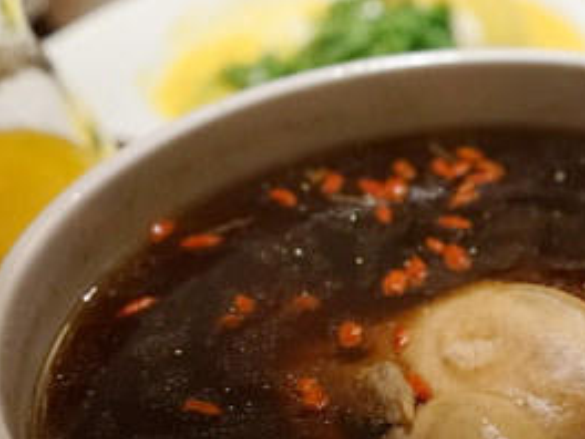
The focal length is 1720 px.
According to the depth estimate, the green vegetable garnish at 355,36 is 688 millimeters from the camera.
